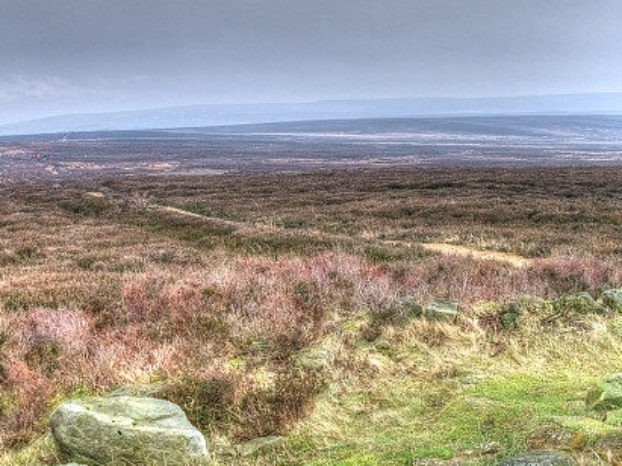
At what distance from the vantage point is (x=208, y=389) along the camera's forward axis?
22.4 feet

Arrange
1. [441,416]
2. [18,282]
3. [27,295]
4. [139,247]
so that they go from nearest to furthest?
[441,416], [27,295], [18,282], [139,247]

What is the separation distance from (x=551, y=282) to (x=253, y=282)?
232 inches

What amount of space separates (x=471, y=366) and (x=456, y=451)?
2820mm

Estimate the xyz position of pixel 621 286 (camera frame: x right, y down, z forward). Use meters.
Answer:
(5.90, 1.03, 12.27)

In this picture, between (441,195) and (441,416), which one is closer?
(441,416)

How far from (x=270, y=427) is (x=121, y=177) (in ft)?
187

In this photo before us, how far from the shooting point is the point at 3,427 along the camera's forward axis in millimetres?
6898

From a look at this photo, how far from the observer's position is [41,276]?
1599cm

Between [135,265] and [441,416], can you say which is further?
[135,265]

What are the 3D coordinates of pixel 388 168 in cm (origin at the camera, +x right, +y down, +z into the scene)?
(748, -620, 6347)

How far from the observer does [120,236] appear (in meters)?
24.3

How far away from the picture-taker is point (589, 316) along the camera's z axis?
9586 millimetres

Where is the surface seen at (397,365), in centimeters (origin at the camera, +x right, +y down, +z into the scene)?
(104, 156, 800)

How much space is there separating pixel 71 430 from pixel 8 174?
244 feet

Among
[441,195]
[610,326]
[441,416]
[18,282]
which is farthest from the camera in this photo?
[441,195]

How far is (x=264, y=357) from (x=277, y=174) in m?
50.8

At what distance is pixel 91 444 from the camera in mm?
5228

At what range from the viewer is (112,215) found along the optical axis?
32.3 m

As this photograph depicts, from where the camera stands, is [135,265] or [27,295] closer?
[27,295]

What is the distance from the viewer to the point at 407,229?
25.0 metres

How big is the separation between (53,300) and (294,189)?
31.3 m

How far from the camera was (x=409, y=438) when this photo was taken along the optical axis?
5.70 metres
